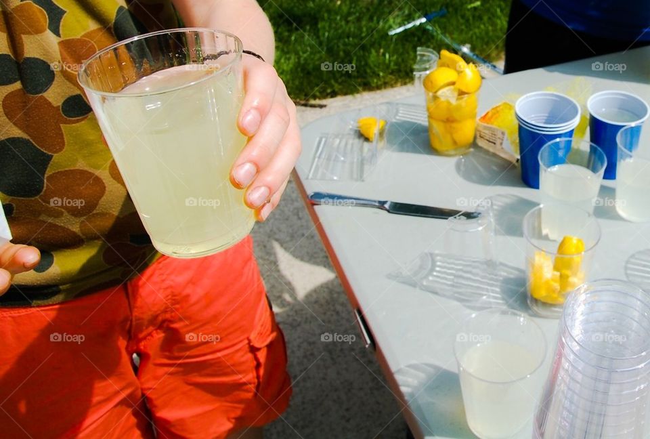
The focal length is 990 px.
Question: How far apart, point to point, are the metal knife blade @ column 389, row 206 and the surface at column 85, row 18?
Answer: 15.2 inches.

Question: Could you check if the glass jar of lemon slices @ column 452, row 104 is closer to the camera than 88 inches?
Answer: Yep.

Question: Is the surface at column 85, row 18 nearer the camera than the metal knife blade is?
Answer: Yep.

Question: What's the camera depth reading for the surface at column 118, row 268?
Answer: 40.7 inches.

